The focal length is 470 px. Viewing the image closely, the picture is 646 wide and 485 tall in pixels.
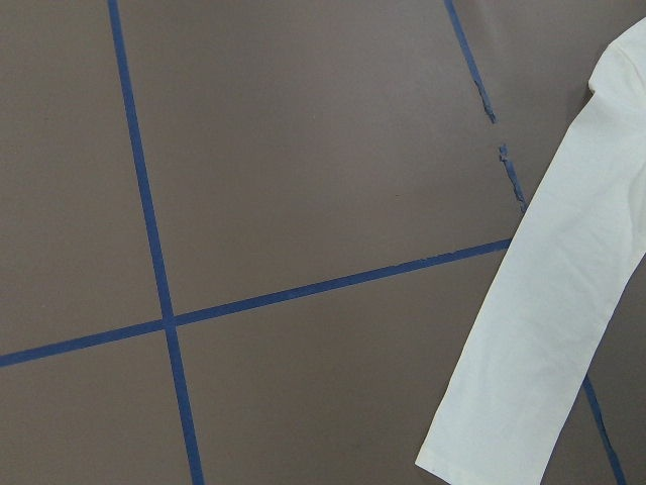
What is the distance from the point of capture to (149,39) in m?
0.514

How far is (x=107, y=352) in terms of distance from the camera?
1.408 ft

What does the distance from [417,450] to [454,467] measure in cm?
3.9

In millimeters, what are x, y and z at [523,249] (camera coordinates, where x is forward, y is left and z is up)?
(520, -221, -4)

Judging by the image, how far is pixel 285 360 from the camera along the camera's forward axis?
451 millimetres

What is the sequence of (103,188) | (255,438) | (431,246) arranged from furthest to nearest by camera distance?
1. (431,246)
2. (103,188)
3. (255,438)

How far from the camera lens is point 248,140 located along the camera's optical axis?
50.2cm

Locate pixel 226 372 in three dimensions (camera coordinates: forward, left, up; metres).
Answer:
(0.441, 0.091, -0.119)

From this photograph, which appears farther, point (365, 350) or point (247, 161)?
point (247, 161)

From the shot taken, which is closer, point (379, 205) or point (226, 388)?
point (226, 388)

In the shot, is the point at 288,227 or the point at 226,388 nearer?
the point at 226,388

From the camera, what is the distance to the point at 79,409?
0.414 meters

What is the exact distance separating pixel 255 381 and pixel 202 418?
0.057 m

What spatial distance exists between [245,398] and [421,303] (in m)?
0.199

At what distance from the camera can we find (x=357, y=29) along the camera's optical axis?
0.559 metres

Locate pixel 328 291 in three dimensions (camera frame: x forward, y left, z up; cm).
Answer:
(47.5, -0.5, -4.7)

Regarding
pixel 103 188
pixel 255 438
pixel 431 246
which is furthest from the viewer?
pixel 431 246

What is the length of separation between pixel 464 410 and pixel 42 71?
55.2 cm

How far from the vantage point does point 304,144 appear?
1.677 ft

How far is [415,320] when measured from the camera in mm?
481

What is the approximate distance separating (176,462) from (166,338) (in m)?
0.109

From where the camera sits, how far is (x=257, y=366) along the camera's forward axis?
446 mm
